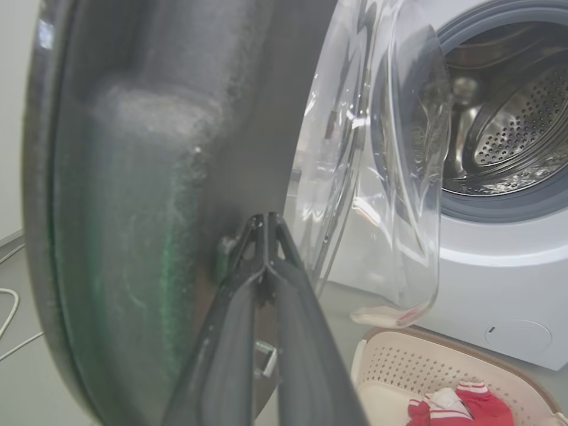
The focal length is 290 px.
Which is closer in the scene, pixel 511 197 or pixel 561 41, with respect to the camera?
pixel 561 41

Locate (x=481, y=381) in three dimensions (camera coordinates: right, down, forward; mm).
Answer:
(340, 290, 500)

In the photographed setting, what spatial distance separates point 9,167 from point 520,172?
1114mm

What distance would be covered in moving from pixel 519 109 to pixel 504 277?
0.300 m

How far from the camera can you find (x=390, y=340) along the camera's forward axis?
1.747ft

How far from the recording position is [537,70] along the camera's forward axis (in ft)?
1.346

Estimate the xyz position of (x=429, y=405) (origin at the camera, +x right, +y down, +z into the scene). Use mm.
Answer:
(245, 326, 493)

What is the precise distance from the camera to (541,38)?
14.97 inches

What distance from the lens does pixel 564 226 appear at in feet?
1.579

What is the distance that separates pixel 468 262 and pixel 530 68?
33.8cm

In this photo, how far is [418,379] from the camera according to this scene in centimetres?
55.2

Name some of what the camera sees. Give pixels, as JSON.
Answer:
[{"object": "door", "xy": [132, 177]}]

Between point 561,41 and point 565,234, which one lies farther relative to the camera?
point 565,234

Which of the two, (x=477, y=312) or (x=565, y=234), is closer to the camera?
(x=565, y=234)

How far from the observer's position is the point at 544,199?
476mm

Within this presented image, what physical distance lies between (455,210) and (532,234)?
0.130 m

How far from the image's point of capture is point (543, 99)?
0.432m

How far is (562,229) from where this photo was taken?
0.484m
